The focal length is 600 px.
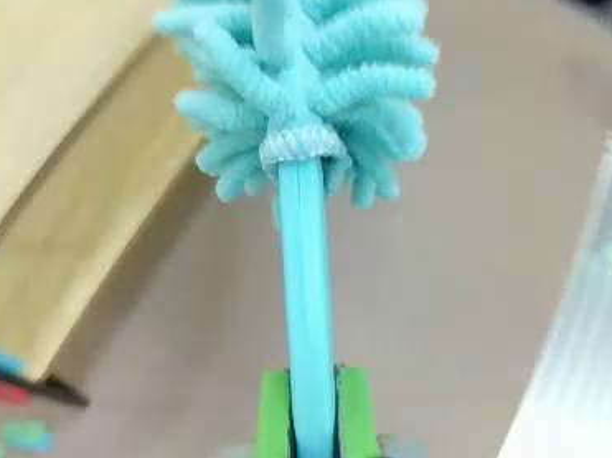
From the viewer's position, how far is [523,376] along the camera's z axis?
0.612 meters

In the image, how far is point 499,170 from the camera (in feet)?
2.307

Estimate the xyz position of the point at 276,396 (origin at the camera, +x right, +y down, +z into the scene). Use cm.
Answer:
(-0.6, 3.7, 12.8)

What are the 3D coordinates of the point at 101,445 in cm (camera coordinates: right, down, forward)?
(-20.1, 21.6, 54.4)

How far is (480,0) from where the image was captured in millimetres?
809

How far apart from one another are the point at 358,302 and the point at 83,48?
40.6 centimetres

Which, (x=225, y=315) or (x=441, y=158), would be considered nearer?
(x=225, y=315)

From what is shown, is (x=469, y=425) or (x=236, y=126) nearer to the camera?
(x=236, y=126)

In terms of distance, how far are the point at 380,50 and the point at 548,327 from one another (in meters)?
0.595

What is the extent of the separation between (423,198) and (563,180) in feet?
0.643

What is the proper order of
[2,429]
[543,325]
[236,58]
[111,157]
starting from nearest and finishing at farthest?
[236,58] → [111,157] → [2,429] → [543,325]

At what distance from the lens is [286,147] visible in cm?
11.8

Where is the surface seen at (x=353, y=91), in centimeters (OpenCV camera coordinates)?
(1.0, -2.8, 11.8)

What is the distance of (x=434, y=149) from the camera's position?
0.704 meters

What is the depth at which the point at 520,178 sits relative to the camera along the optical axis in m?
0.703

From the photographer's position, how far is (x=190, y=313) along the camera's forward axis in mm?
603

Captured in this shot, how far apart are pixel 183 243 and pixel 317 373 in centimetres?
52.6

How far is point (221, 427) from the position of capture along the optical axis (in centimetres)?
56.4

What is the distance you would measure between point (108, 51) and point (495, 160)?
1.726 feet

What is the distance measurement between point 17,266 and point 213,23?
1.279 feet

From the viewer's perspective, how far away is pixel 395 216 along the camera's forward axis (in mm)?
666

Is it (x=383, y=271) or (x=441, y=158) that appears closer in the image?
(x=383, y=271)

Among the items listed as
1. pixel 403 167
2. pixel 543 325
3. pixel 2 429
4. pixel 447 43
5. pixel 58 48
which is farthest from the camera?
pixel 447 43
